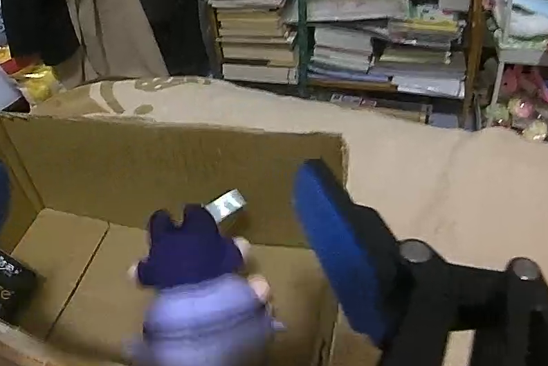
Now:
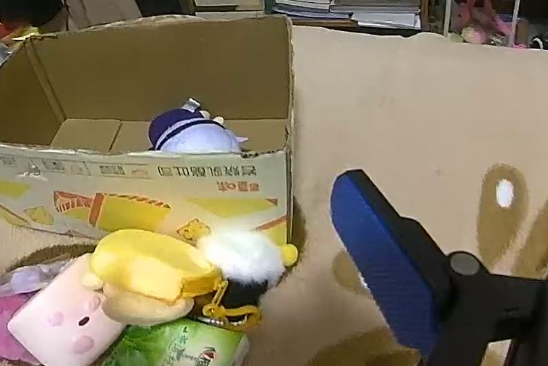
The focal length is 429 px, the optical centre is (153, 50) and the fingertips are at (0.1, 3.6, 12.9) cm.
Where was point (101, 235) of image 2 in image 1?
out of view
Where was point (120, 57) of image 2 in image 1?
[111, 152]
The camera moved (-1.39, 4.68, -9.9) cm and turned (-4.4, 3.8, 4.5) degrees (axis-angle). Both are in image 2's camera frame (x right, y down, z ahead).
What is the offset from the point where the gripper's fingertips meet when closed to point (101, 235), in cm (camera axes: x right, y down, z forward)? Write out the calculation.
In image 1: out of view, so can't triangulate
Depth ≈ 31.3 cm
Right of the camera ≈ -4.1 cm
Down from the camera ≈ 14.5 cm
From the fingertips = (right, down, depth) - fingertips = (-4.1, 14.5, 31.3) - (0.1, 3.6, 12.9) = (-4.2, 10.9, 18.4) cm
Between the fingers? no
